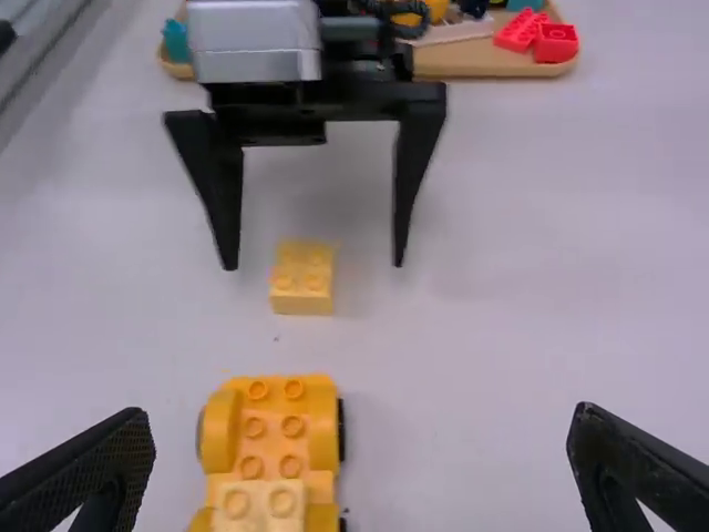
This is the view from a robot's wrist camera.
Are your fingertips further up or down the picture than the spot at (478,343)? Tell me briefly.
In the picture, the fingertips appear further down.
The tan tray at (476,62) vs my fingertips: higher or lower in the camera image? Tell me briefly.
The tan tray at (476,62) is higher in the camera image.
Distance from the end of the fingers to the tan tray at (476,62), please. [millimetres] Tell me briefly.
Something like 385 millimetres.
